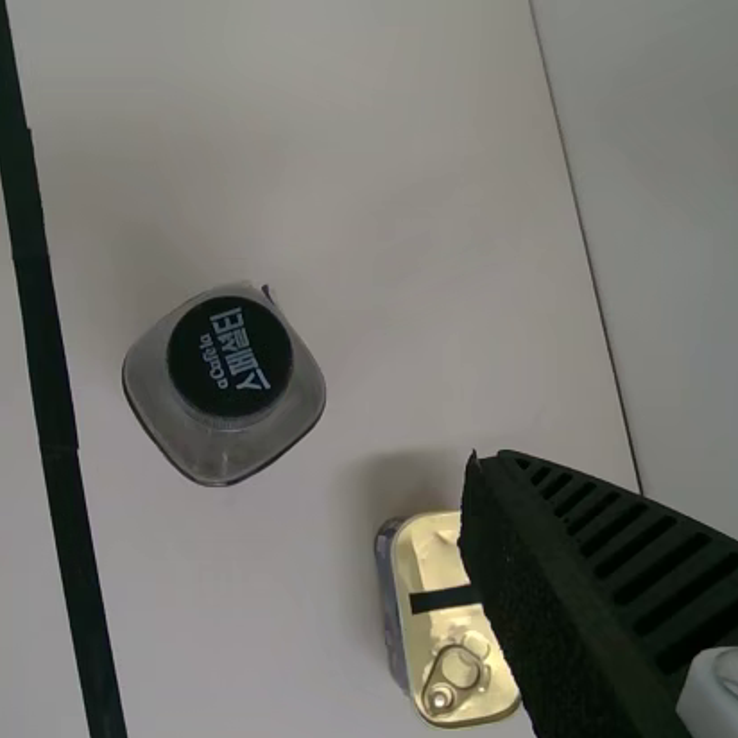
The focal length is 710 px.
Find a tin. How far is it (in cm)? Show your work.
Location: (439, 617)
Opposite edges: (402, 521), (469, 724)
Size in pixels = √((469 - 402)² + (724 - 521)²) = 214 px
Real size ≈ 9.9 cm
Depth = focal length · real size / size in pixels = 710 · 9.9 / 214 = 32.8 cm
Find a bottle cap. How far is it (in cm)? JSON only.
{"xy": [230, 357], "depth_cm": 21.3}
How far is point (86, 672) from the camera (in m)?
0.356
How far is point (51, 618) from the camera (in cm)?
35.7
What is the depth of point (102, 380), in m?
0.372
